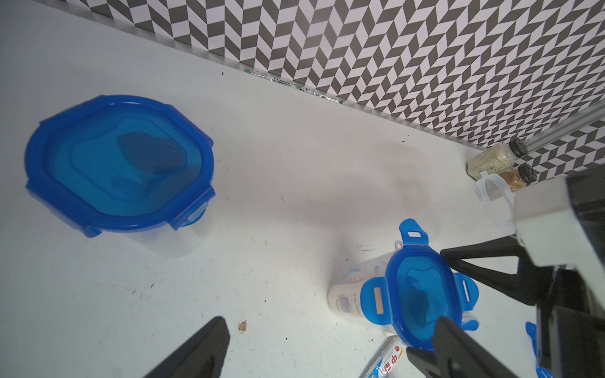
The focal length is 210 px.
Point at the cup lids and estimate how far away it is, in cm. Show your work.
Pixel: (118, 160)
Edge pixels: (114, 95), (124, 232)
Apparent span = sqrt((124 - 114)^2 + (232 - 95)^2) = 137 px
Actual span: about 8.8 cm
Distance = focal length * actual span / apparent span = 210 * 8.8 / 137 = 13.5 cm
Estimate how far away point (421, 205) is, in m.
0.459
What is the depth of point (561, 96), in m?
0.528
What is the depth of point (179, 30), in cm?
34.1
